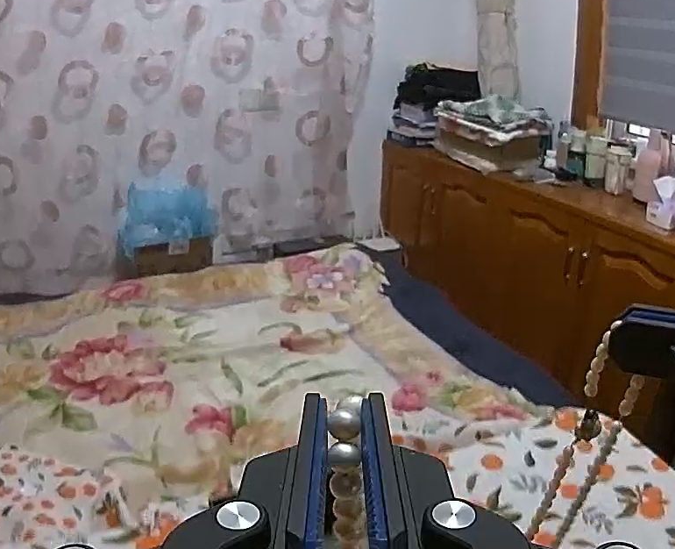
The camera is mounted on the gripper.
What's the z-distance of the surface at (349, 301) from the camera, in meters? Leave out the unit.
1.42
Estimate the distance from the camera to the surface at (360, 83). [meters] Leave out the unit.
2.21
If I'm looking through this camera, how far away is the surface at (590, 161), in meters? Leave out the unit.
1.76
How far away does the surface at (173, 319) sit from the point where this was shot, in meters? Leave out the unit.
1.29
